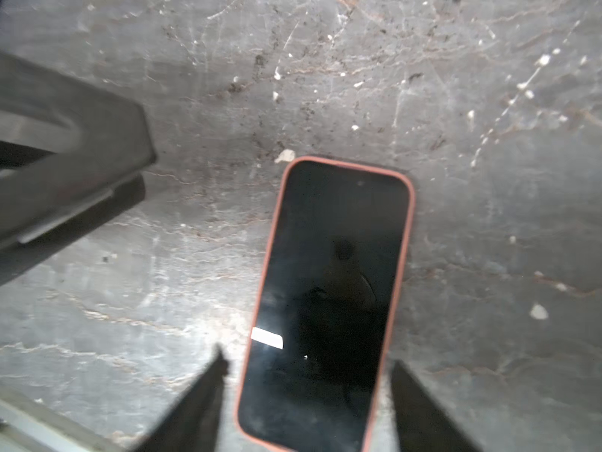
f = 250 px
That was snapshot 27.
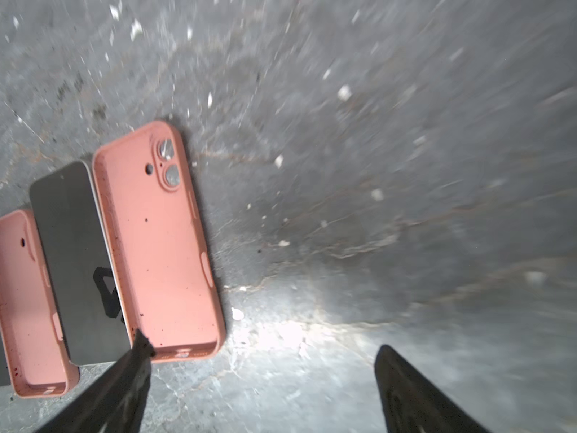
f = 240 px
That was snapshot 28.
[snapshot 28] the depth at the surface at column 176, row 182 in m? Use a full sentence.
The z-distance from the camera to the surface at column 176, row 182 is 0.161 m.
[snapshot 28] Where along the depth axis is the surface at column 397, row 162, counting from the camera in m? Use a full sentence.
The camera sees the surface at column 397, row 162 at a depth of 0.138 m.
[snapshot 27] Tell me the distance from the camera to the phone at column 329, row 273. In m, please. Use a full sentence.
The phone at column 329, row 273 is at a depth of 0.146 m.
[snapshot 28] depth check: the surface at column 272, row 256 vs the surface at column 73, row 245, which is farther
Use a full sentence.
Between the surface at column 73, row 245 and the surface at column 272, row 256, the one that lies farther from the camera is the surface at column 73, row 245.
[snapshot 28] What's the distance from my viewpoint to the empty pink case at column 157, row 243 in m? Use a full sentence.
The camera depth at the empty pink case at column 157, row 243 is 0.166 m.
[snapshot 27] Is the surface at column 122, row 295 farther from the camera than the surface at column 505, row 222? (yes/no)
yes
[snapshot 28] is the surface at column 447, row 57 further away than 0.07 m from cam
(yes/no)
yes
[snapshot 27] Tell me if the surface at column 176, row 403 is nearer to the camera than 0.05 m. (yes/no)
no
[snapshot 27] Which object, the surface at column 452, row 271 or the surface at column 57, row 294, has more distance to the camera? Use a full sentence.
Between the surface at column 452, row 271 and the surface at column 57, row 294, the one lying at greater depth is the surface at column 57, row 294.
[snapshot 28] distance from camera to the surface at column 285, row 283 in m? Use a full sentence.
The distance from the camera to the surface at column 285, row 283 is 0.151 m.
